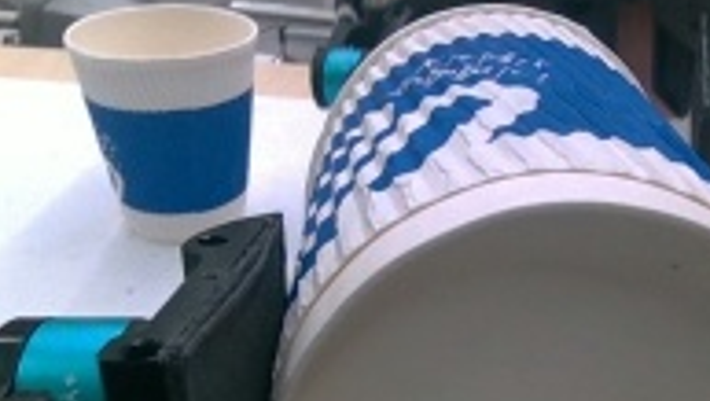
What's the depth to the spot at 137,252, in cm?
Seen from the camera, the spot at 137,252 lies at a depth of 37.9 centimeters.
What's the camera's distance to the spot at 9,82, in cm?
In this image, the depth of the spot at 9,82 is roughly 56.4 centimeters.
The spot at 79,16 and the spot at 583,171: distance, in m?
A straight line from the spot at 79,16 to the spot at 583,171 would be 2.064 meters long.
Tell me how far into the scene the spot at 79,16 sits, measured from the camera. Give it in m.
In this image, the depth of the spot at 79,16 is roughly 1.985 meters.
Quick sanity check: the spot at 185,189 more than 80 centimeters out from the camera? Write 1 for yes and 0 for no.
0
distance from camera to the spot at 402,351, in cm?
The camera sees the spot at 402,351 at a depth of 7.2 centimeters.
